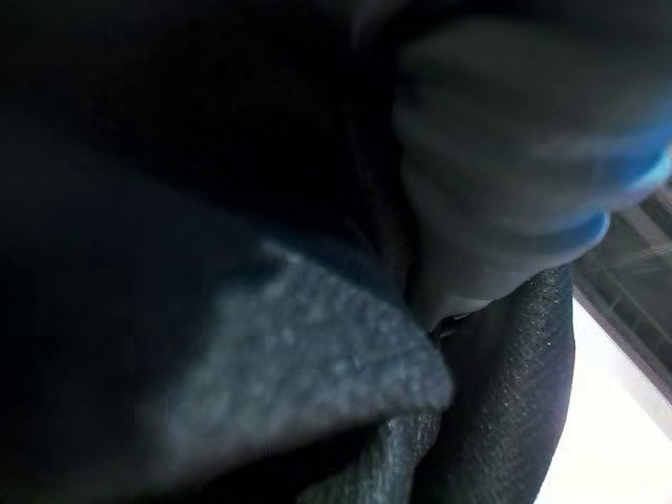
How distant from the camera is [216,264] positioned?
5.3 cm

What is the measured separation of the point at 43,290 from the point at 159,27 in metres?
0.052

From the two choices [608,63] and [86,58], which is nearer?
[608,63]

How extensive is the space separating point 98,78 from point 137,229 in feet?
0.114

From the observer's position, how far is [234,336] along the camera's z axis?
5.0 cm

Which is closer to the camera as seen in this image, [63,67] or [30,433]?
[30,433]

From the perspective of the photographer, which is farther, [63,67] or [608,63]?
[63,67]

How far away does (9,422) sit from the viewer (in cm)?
4.1

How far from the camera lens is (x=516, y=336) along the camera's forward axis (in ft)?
0.243

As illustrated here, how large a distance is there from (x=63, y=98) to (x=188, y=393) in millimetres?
60

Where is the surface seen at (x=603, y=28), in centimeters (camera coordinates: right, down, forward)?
(2.8, -2.7, 3.6)

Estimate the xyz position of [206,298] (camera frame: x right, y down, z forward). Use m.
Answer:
(-0.021, 0.004, 0.051)

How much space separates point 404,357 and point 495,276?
26 mm

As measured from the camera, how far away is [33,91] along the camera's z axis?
0.196 ft

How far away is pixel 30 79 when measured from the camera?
60mm

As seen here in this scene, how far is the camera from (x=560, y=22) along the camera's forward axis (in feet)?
0.123

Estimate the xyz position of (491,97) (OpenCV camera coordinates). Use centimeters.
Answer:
(2.1, -2.5, 4.7)

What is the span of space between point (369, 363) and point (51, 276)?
0.157 feet

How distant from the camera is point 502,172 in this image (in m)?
0.053

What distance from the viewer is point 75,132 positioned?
0.057m
